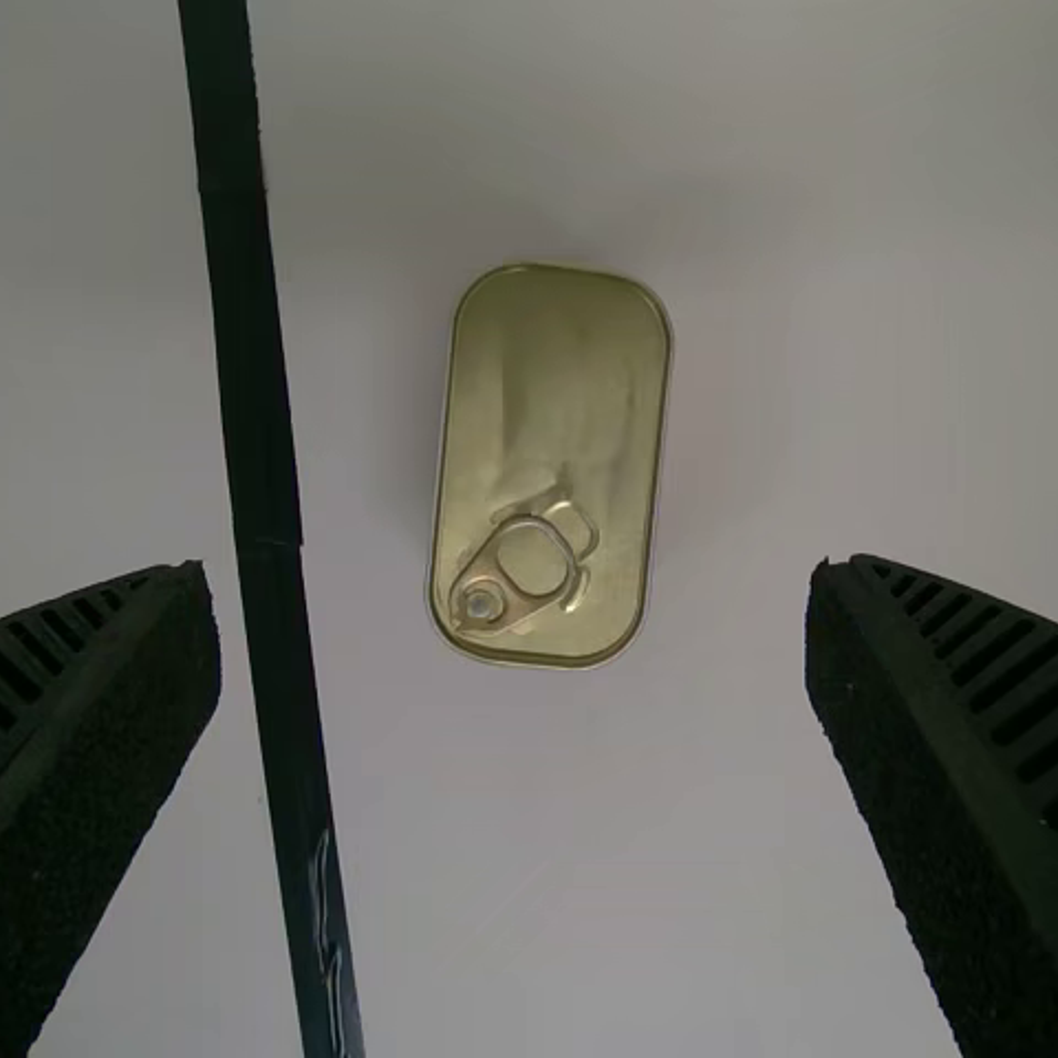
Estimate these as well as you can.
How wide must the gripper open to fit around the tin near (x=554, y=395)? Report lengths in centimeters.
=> about 5.5 cm
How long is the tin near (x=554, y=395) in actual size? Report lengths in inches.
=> about 3.9 in
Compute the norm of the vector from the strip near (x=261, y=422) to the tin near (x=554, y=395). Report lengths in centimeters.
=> about 9.6 cm
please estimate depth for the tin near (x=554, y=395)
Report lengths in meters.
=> about 0.218 m
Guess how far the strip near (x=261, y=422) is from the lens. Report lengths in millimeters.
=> about 257 mm
